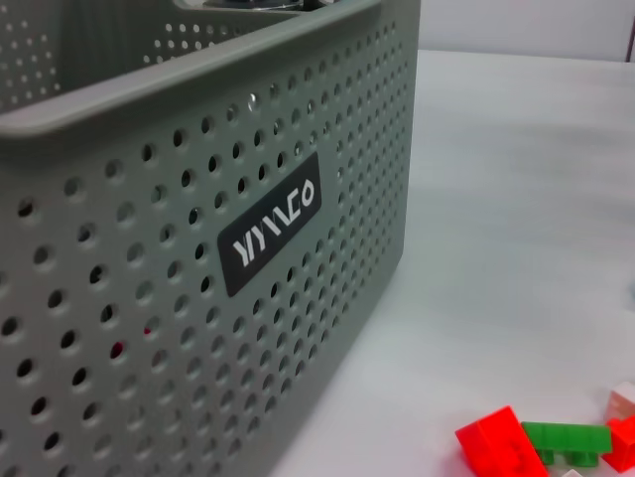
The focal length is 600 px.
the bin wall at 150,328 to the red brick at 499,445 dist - 134 mm
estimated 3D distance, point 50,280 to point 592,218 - 361 mm
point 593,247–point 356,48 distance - 223 mm
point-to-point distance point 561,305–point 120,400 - 244 mm
